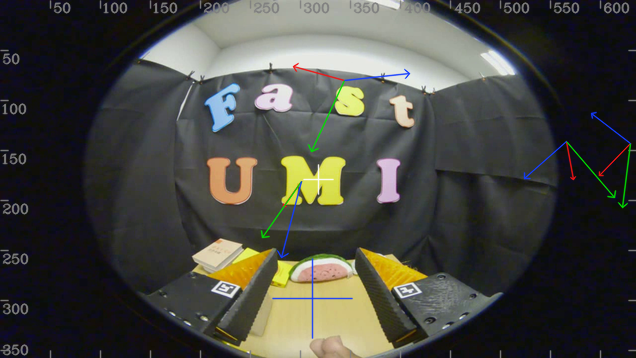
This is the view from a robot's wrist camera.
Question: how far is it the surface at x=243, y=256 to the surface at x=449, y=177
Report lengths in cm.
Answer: 140.1 cm.

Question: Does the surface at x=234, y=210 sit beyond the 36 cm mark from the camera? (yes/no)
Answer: Yes.

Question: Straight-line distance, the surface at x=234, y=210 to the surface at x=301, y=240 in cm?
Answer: 45.3 cm.

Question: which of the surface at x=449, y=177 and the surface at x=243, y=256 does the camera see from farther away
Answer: The surface at x=449, y=177.

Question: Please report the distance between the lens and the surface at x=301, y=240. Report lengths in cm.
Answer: 89.0 cm.

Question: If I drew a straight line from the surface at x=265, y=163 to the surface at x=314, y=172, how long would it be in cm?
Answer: 29.2 cm.

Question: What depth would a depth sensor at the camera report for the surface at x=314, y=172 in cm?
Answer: 90.7 cm.

